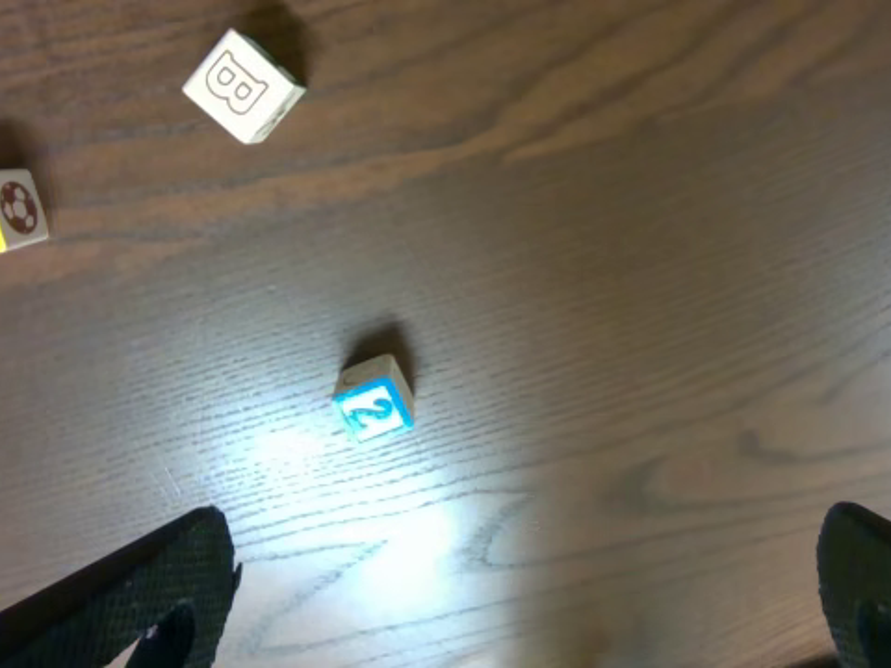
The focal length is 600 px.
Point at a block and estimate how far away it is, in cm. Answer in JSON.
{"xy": [244, 89], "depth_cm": 22.8}
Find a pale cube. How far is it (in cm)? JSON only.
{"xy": [375, 398], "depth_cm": 27.5}
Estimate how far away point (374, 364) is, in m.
0.291
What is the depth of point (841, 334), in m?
0.339
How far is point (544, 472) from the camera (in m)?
0.338
